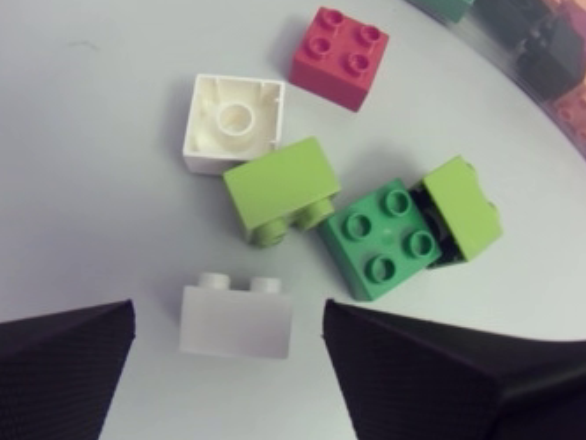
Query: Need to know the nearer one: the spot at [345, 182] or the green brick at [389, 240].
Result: The green brick at [389, 240].
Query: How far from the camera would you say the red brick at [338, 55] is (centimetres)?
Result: Roughly 14.5 cm.
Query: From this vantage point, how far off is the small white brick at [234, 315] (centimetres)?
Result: Roughly 11.0 cm.
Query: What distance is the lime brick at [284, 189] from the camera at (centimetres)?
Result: Roughly 11.8 cm.
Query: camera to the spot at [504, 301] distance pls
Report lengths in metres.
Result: Roughly 0.153 m.
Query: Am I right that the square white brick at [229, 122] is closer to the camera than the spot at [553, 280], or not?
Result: Yes.
